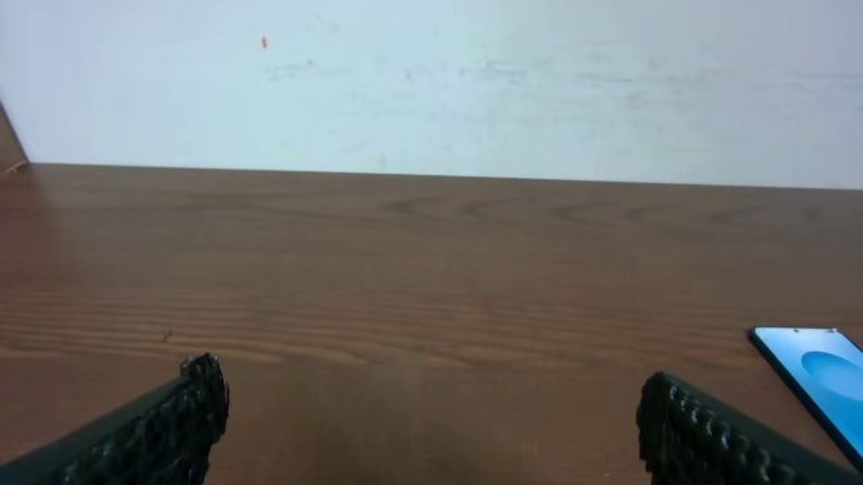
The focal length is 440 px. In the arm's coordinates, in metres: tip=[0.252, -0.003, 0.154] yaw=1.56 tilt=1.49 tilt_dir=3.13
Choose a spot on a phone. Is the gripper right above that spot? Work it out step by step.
Phone: pixel (813, 356)
Where the gripper would land: below the picture
Offset right in the picture ≈ 0.296 m
Offset up in the picture ≈ 0.177 m
Picture right, in the arm's axes = (cos(yaw), sin(yaw)) = (cos(1.56), sin(1.56)) = (0.011, 1.000)
Picture up, in the arm's axes = (-sin(yaw), cos(yaw)) = (-1.000, 0.011)
Move = offset right × picture right + offset up × picture up = 0.296 × (0.011, 1.000) + 0.177 × (-1.000, 0.011) = (-0.174, 0.298) m
New position = tip + move = (0.252, -0.003) + (-0.174, 0.298) = (0.078, 0.295) m
Distance to move = √((-0.174)² + 0.298²) = 0.345 m
Lined up (within 0.02 m)? 0.345 ≥ 0.02, so no
